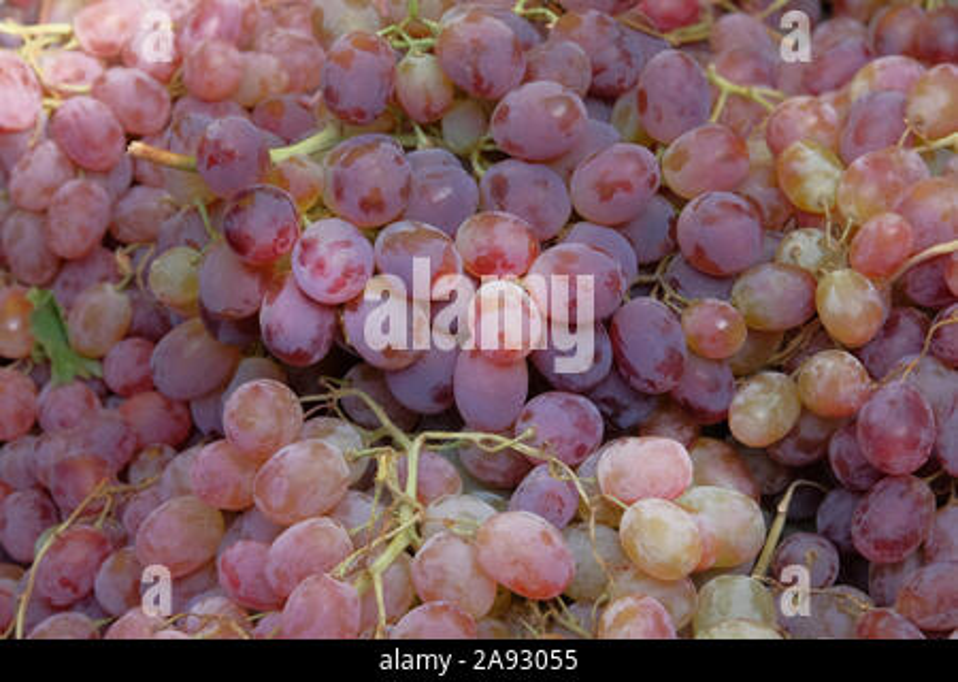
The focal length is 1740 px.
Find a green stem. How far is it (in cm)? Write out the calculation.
Location: (307, 145)
Opposite edges: (271, 158), (339, 133)
Apparent span = √((339 − 271)² + (158 − 133)²) = 72 px
Real span ≈ 1.8 cm
Depth = focal length × real span ÷ apparent span = 1740 × 1.8 ÷ 72 = 43.5 cm
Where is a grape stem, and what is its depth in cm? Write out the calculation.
Location: (275, 154)
Opposite edges: (133, 156), (337, 141)
Apparent span = √((337 − 133)² + (156 − 141)²) = 205 px
Real span ≈ 5.0 cm
Depth = focal length × real span ÷ apparent span = 1740 × 5.0 ÷ 205 = 42.4 cm
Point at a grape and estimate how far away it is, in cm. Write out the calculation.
Location: (575, 284)
Opposite edges: (529, 278), (624, 288)
Apparent span = √((624 − 529)² + (288 − 278)²) = 96 px
Real span ≈ 2.2 cm
Depth = focal length × real span ÷ apparent span = 1740 × 2.2 ÷ 96 = 39.9 cm
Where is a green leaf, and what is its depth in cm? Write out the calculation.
Location: (56, 339)
Opposite edges: (30, 290), (81, 378)
Apparent span = √((81 − 30)² + (378 − 290)²) = 102 px
Real span ≈ 2.8 cm
Depth = focal length × real span ÷ apparent span = 1740 × 2.8 ÷ 102 = 47.8 cm
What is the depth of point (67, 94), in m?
0.481
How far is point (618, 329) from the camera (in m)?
0.400
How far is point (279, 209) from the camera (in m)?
0.392
